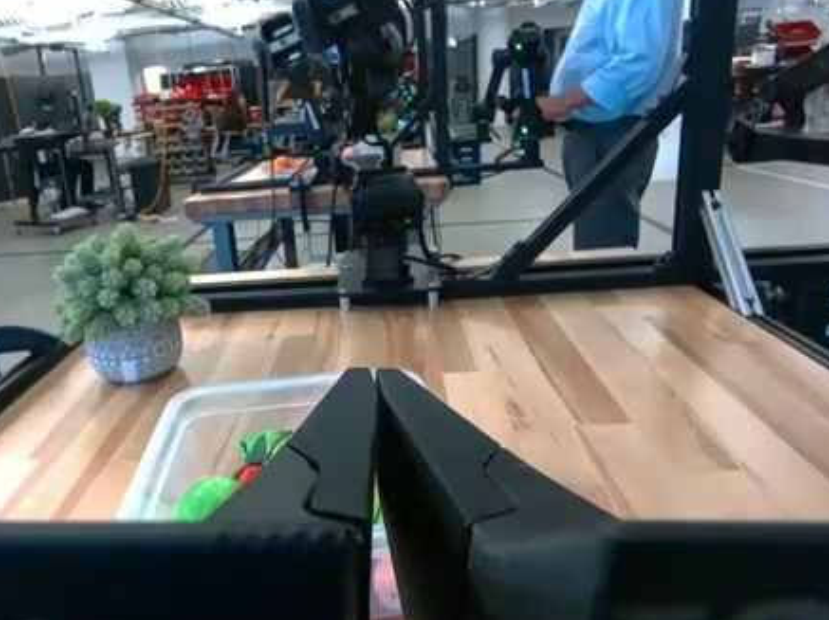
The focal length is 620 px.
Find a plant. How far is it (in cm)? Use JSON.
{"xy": [122, 275], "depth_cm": 57.2}
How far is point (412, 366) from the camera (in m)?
0.602
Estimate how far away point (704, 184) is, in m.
0.721
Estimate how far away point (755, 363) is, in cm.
54.6
